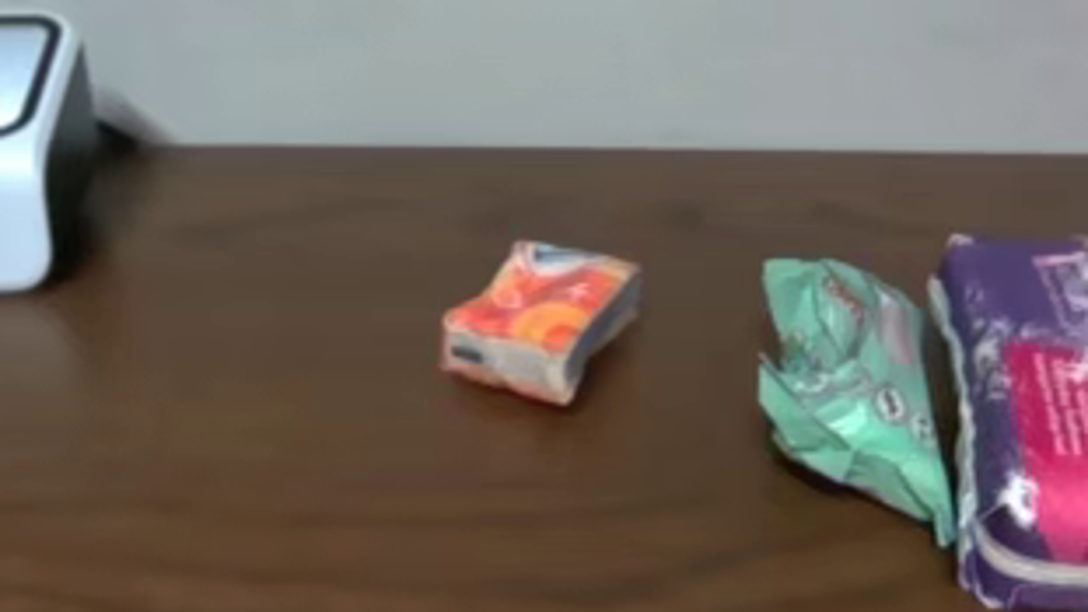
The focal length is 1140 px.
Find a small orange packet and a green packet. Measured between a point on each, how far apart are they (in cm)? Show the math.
Small orange packet: pixel (547, 323), depth ≈ 40.5 cm
Green packet: pixel (855, 386), depth ≈ 35.9 cm
Offset across the image ≈ 9.6 cm
Depth offset = 40.5 − 35.9 = 4.6 cm
Distance = √(offset across the image² + depth offset²) = √(9.6² + 4.6²) = 10.6 cm
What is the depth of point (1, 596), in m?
0.337
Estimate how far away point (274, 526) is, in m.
0.363
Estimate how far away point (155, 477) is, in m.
0.383
